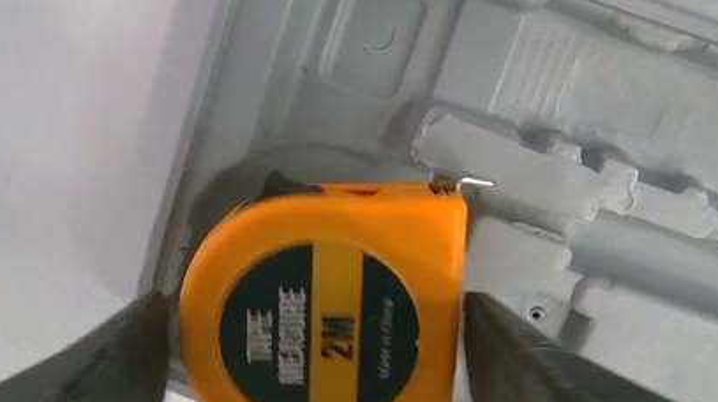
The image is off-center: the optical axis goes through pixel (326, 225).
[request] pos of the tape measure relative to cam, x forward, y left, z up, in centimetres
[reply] 13.0, 0.0, -1.3
